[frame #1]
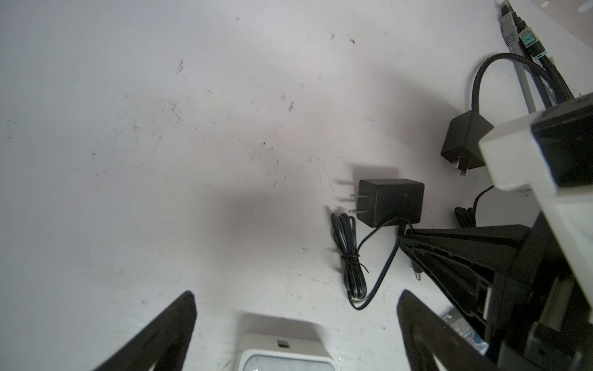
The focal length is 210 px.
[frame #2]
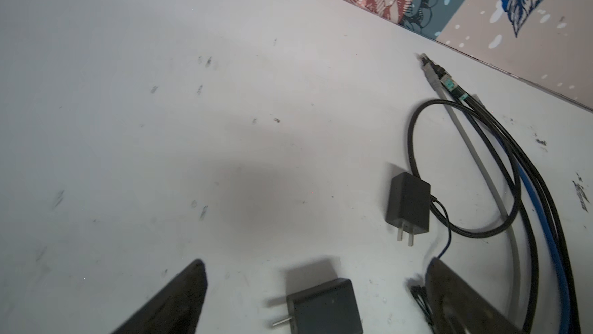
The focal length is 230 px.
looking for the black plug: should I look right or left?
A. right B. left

A

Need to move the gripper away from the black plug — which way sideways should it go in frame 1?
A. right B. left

B

